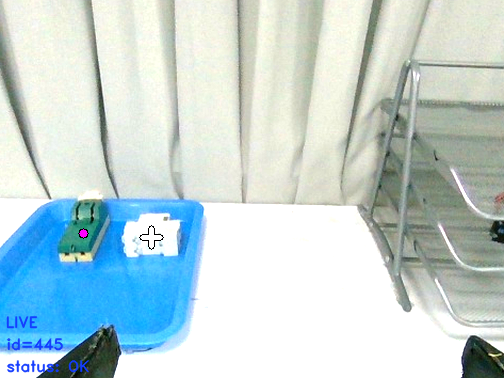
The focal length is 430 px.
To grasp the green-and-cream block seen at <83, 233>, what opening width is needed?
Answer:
About 0.055 meters.
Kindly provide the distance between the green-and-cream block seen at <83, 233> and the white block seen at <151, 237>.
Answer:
About 0.102 meters.
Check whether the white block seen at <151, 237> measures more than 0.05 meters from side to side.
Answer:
Yep.
